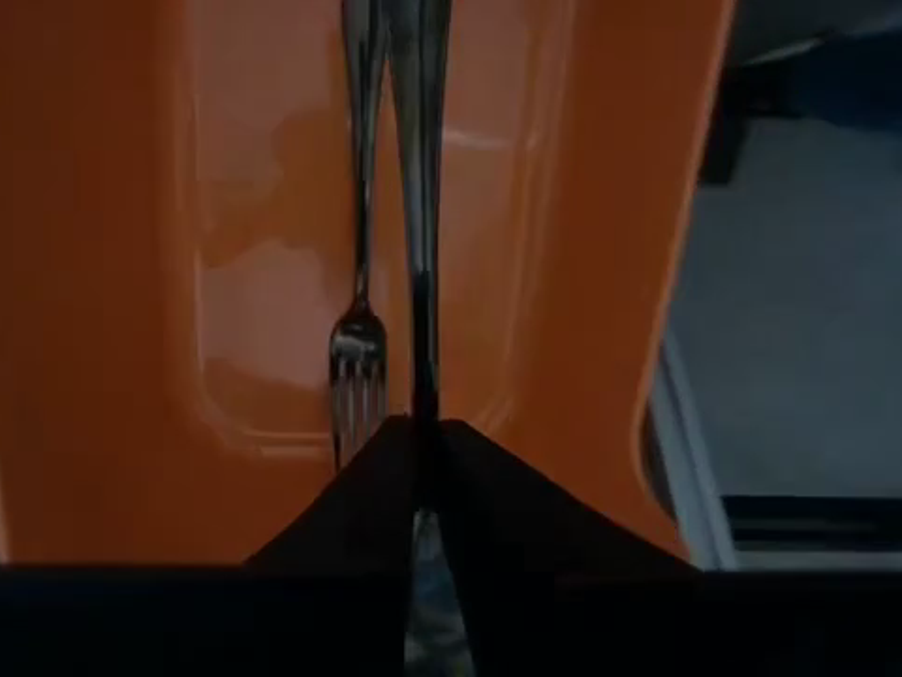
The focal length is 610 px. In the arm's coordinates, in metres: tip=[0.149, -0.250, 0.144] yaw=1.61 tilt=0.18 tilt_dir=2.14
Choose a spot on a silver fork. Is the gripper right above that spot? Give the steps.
Silver fork: at (359, 331)
Spot straight below the gripper: (346, 297)
Gap right in the image ≈ 0.005 m
Gap up in the image ≈ -0.014 m
Image right, in the arm's axes = (cos(yaw), sin(yaw)) = (cos(1.61), sin(1.61)) = (-0.039, 0.999)
Image up, in the arm's axes = (-sin(yaw), cos(yaw)) = (-0.999, -0.039)
Move = gap right × image right + gap up × image up = 0.005 × (-0.039, 0.999) + (-0.014) × (-0.999, -0.039) = (0.014, 0.006) m
Goal = tip + move = (0.149, -0.250) + (0.014, 0.006) = (0.163, -0.244) m
Length of the move = √(0.014² + 0.006²) = 0.015 m
Lined up (within 0.02 m)? 0.015 < 0.02, so yes
